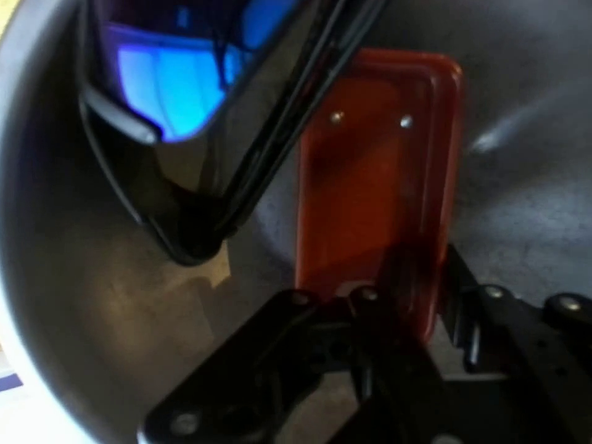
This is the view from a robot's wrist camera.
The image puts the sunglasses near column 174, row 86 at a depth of 9.6 cm.
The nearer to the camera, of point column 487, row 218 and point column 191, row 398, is point column 191, row 398.
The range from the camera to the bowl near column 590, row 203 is 15.5 cm.
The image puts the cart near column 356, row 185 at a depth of 15.9 cm.
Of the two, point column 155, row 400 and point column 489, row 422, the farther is point column 155, row 400.
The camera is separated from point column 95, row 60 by 9.7 cm.
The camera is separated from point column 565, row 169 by 15.8 cm.
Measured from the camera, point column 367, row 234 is 16.4 cm away.
